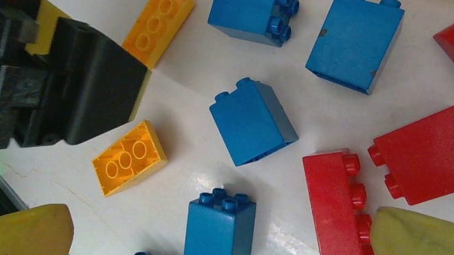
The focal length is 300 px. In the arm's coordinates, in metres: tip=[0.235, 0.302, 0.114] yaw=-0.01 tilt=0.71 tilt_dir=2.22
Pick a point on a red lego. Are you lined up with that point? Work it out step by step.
Red lego: at (424, 154)
Going straight down, the gripper lands at: (299, 178)
Gap right in the picture ≈ 0.060 m
Gap up in the picture ≈ 0.019 m
Picture right, in the arm's axes = (cos(yaw), sin(yaw)) = (cos(-0.01), sin(-0.01)) = (1.000, -0.010)
Picture up, in the arm's axes = (-sin(yaw), cos(yaw)) = (0.010, 1.000)
Move = gap right × picture right + gap up × picture up = 0.060 × (1.000, -0.010) + 0.019 × (0.010, 1.000) = (0.060, 0.018) m
Goal = tip + move = (0.235, 0.302) + (0.060, 0.018) = (0.295, 0.320) m
Distance to move = √(0.060² + 0.018²) = 0.063 m
Lined up (within 0.02 m)? 0.063 ≥ 0.02, so no
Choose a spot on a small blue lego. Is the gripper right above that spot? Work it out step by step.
Small blue lego: at (221, 219)
Going straight down, the gripper lands at: (299, 178)
Gap right in the picture ≈ -0.038 m
Gap up in the picture ≈ -0.022 m
Picture right, in the arm's axes = (cos(yaw), sin(yaw)) = (cos(-0.01), sin(-0.01)) = (1.000, -0.010)
Picture up, in the arm's axes = (-sin(yaw), cos(yaw)) = (0.010, 1.000)
Move = gap right × picture right + gap up × picture up = -0.038 × (1.000, -0.010) + (-0.022) × (0.010, 1.000) = (-0.038, -0.022) m
Goal = tip + move = (0.235, 0.302) + (-0.038, -0.022) = (0.197, 0.280) m
Distance to move = √((-0.038)² + (-0.022)²) = 0.044 m
Lined up (within 0.02 m)? 0.044 ≥ 0.02, so no
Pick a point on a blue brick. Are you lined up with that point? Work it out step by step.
Blue brick: at (360, 30)
Going straight down, the gripper lands at: (299, 178)
Gap right in the picture ≈ 0.037 m
Gap up in the picture ≈ 0.074 m
Picture right, in the arm's axes = (cos(yaw), sin(yaw)) = (cos(-0.01), sin(-0.01)) = (1.000, -0.010)
Picture up, in the arm's axes = (-sin(yaw), cos(yaw)) = (0.010, 1.000)
Move = gap right × picture right + gap up × picture up = 0.037 × (1.000, -0.010) + 0.074 × (0.010, 1.000) = (0.038, 0.074) m
Goal = tip + move = (0.235, 0.302) + (0.038, 0.074) = (0.273, 0.376) m
Distance to move = √(0.038² + 0.074²) = 0.083 m
Lined up (within 0.02 m)? 0.083 ≥ 0.02, so no
